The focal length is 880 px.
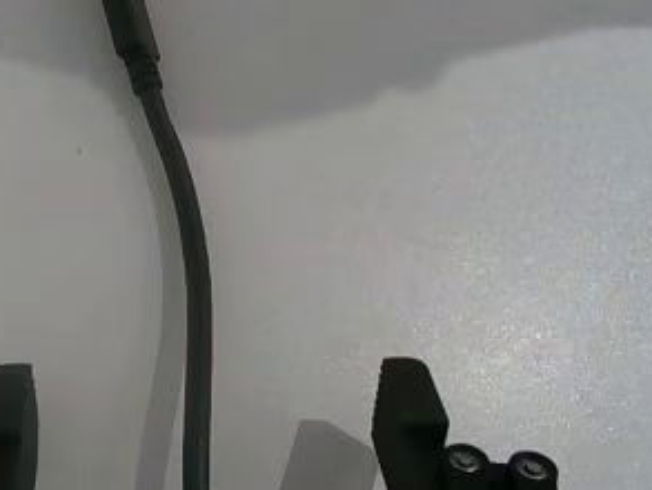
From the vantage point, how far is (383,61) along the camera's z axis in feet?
0.75

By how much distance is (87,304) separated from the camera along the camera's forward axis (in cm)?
19.6

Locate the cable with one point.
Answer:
[192, 228]

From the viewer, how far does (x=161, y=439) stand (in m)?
0.19

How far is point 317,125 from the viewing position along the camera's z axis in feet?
0.72

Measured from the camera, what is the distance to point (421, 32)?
0.23 metres

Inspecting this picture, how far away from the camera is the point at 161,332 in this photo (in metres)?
0.20

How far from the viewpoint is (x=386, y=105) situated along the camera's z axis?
0.732 feet
